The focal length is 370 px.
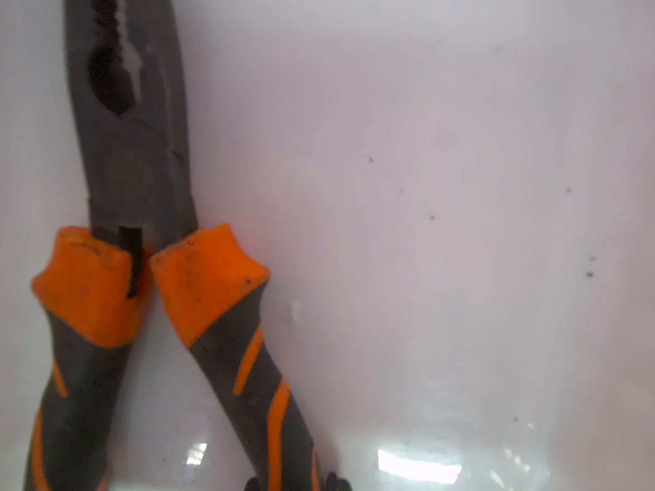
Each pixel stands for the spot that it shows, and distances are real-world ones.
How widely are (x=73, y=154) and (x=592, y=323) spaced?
0.114 meters

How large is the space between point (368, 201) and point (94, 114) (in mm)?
53

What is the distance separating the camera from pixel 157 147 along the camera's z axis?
0.067 meters

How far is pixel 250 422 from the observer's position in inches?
2.73

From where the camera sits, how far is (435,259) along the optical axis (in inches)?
3.17

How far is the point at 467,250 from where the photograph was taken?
0.080 m

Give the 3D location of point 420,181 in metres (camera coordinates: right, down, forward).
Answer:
(0.019, -0.012, 0.078)

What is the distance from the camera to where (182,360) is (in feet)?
0.263

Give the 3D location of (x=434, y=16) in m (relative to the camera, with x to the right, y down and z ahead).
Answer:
(0.020, -0.040, 0.075)

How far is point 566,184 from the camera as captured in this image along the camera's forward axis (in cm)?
7.9

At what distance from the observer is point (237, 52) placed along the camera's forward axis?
0.074m

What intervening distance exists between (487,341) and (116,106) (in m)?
0.087

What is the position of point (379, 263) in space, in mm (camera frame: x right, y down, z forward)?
(11, 4, 80)

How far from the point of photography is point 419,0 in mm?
74

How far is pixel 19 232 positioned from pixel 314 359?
2.67 inches

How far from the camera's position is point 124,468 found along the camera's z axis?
83 mm

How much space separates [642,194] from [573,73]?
0.089 feet

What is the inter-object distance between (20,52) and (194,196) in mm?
41
